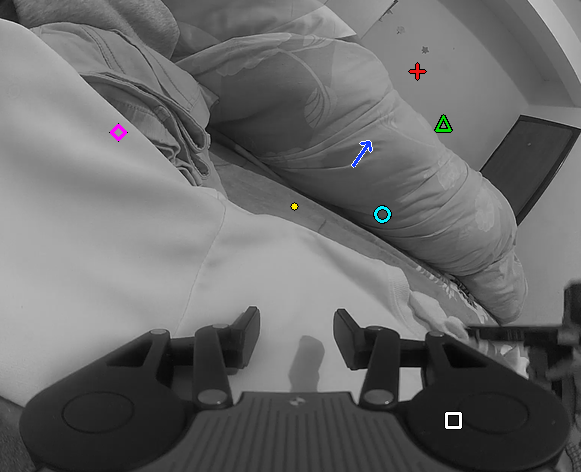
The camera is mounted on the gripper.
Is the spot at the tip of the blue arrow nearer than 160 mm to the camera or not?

No

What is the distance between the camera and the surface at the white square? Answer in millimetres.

Depth: 45 mm.

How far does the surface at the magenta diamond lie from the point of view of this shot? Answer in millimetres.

Approximately 124 mm.

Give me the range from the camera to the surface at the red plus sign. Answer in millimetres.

Looks like 1913 mm.

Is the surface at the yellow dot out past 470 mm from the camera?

No

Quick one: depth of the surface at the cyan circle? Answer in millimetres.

That's 404 mm.

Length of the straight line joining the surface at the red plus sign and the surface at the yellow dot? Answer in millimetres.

I get 2355 mm.

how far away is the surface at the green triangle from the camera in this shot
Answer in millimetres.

2077 mm.

